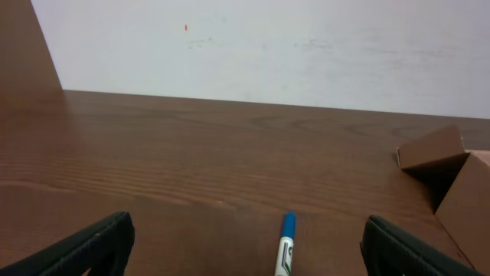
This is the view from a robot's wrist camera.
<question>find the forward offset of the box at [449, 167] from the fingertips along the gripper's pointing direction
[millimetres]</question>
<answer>208 mm</answer>
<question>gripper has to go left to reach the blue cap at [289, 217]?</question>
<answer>nope</answer>
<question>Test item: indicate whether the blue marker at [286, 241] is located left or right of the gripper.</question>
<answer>right</answer>
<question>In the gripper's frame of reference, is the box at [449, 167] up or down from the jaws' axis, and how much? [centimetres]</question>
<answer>10.7 cm down</answer>
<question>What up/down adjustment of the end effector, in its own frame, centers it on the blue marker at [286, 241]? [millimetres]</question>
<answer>146 mm down</answer>
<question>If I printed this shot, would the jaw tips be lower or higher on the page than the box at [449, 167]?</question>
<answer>lower</answer>
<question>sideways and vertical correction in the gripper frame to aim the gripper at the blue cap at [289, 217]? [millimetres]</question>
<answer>53 mm right; 149 mm down</answer>
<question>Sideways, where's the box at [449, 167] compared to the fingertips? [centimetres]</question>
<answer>27.1 cm right</answer>
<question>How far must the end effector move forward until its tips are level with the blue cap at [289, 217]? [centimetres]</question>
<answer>16.1 cm</answer>
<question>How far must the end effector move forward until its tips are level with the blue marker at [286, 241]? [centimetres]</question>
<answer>12.1 cm</answer>
